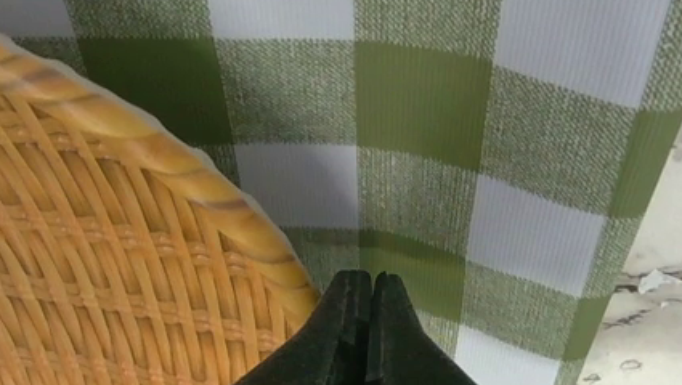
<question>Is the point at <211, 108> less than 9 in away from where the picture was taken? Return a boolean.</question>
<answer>True</answer>
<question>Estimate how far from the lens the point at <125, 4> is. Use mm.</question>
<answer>123 mm.</answer>
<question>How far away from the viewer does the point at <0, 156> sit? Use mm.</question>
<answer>139 mm.</answer>
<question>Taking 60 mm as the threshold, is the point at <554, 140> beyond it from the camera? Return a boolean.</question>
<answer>True</answer>
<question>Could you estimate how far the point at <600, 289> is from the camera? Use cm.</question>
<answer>13.6 cm.</answer>
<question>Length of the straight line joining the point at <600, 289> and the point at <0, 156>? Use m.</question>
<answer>0.120 m.</answer>
